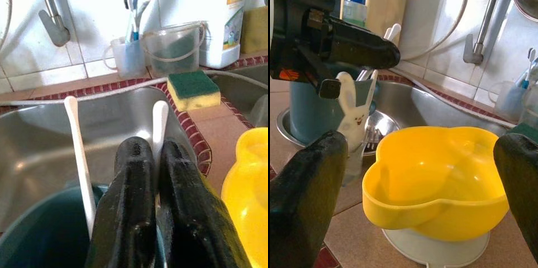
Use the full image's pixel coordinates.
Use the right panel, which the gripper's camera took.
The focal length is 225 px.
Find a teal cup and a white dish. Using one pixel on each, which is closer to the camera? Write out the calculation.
Teal cup: at (319, 109), depth ≈ 21.5 cm
White dish: at (435, 250), depth ≈ 16.1 cm
Compare the depths: 16.1 < 21.5
Answer: white dish
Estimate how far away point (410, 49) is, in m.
0.77
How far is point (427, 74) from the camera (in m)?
0.74
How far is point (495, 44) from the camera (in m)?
0.58
